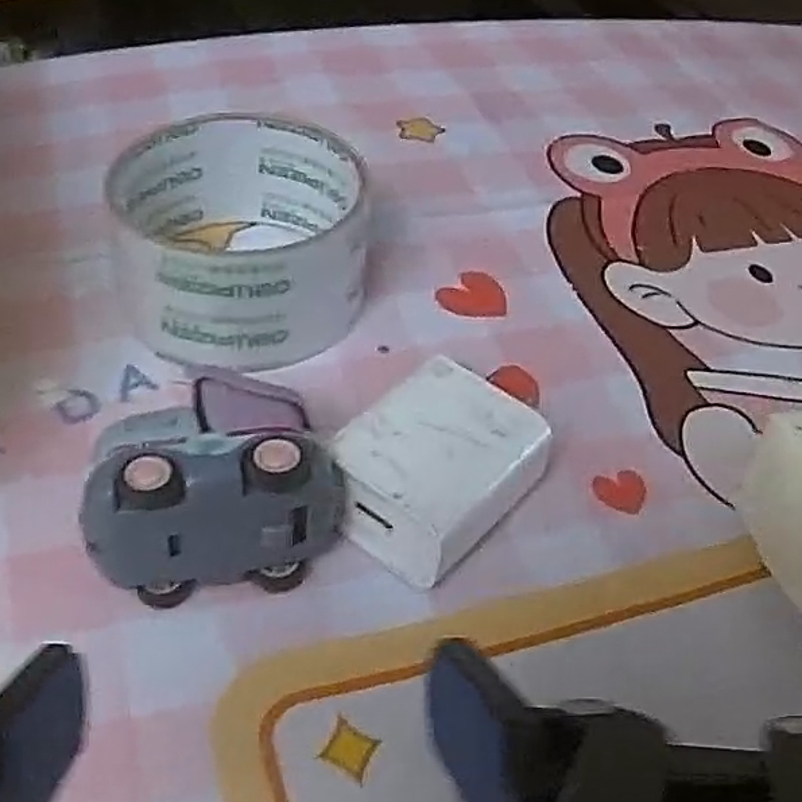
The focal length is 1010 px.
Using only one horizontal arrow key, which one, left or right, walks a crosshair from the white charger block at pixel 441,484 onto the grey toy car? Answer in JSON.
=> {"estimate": "left"}
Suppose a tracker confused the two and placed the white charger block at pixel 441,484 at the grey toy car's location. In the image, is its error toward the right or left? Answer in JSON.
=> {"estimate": "left"}
